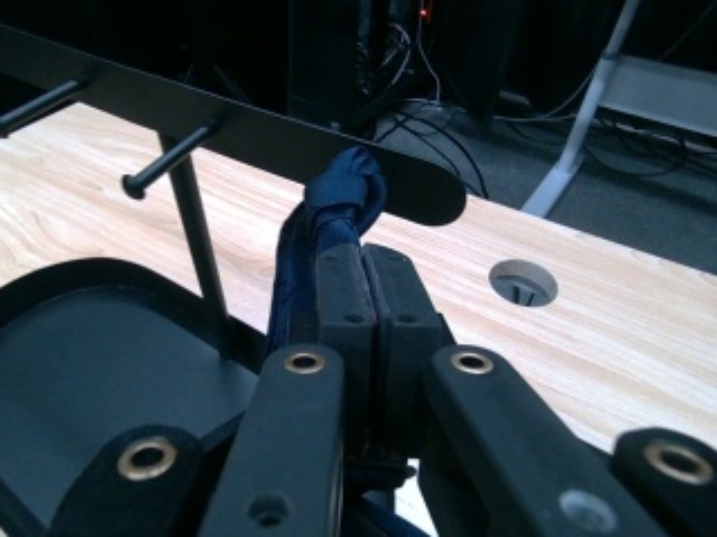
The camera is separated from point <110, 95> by nineteen centimetres.
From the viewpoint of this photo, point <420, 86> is one hundred eighty-eight centimetres away.
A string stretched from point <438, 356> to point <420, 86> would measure one hundred ninety-five centimetres.
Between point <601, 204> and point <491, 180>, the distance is thirty-three centimetres.
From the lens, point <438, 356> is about eight centimetres away.
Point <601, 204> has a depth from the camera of one hundred fifty-two centimetres.
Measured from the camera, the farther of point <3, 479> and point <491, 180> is point <491, 180>.
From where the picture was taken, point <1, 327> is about thirty-two centimetres away.
